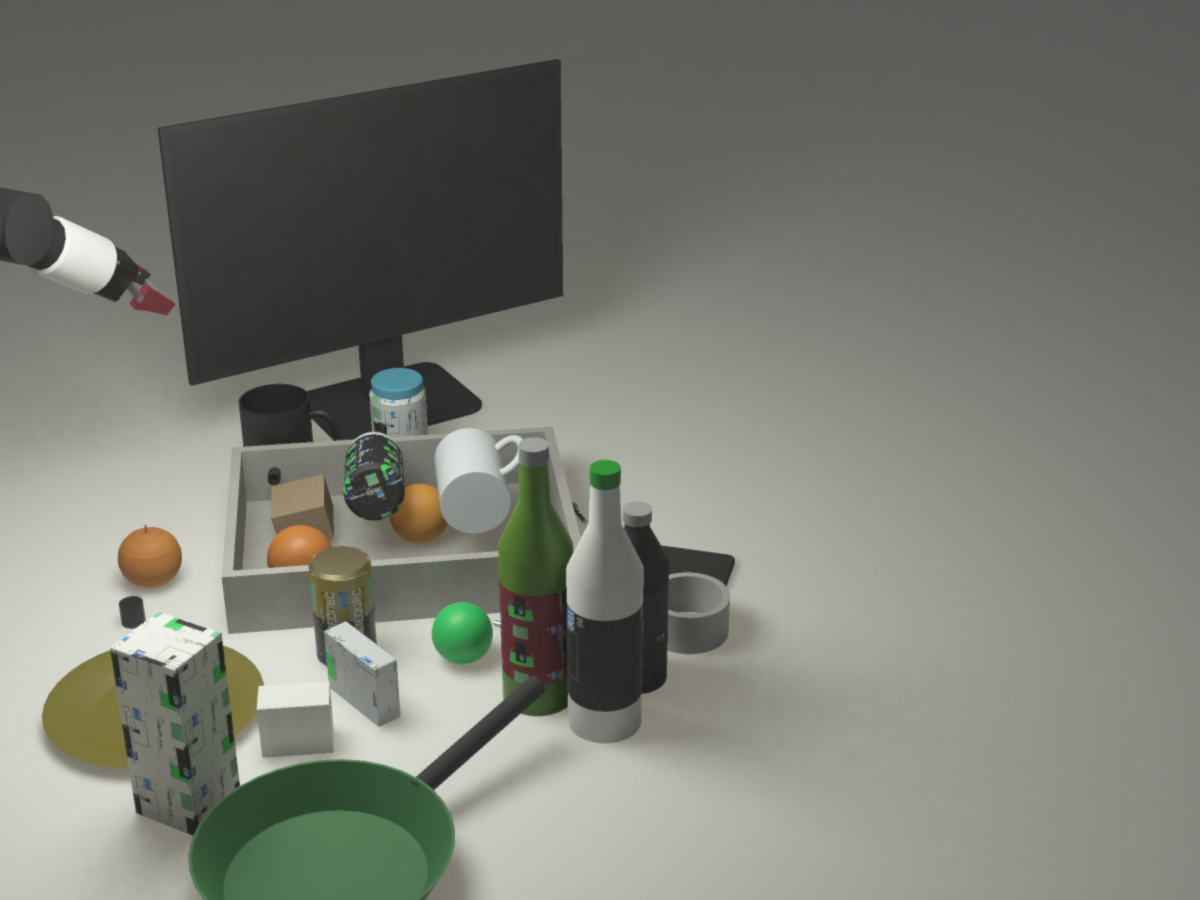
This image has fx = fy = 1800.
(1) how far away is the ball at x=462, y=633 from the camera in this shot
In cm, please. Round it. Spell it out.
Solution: one hundred ninety-one centimetres
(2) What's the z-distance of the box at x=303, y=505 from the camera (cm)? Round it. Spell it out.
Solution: two hundred fourteen centimetres
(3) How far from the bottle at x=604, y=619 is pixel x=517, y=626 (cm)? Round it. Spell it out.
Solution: eleven centimetres
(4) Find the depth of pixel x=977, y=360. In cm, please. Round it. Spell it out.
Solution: two hundred sixty-two centimetres
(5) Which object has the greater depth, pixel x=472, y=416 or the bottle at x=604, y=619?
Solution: pixel x=472, y=416
